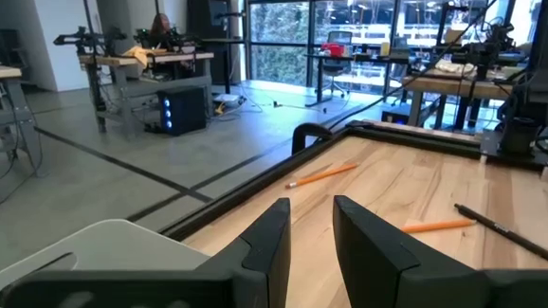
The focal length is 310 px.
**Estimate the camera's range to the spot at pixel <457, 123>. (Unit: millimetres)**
Around 2713 millimetres.

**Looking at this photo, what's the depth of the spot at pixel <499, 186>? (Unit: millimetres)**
Around 535 millimetres.

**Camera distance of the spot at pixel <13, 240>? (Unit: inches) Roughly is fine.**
Around 66 inches.

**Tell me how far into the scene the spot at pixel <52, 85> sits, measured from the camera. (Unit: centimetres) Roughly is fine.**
Around 483 centimetres.

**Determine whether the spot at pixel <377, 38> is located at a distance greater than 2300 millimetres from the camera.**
Yes.

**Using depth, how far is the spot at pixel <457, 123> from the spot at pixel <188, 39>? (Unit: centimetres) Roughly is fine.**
Around 280 centimetres.

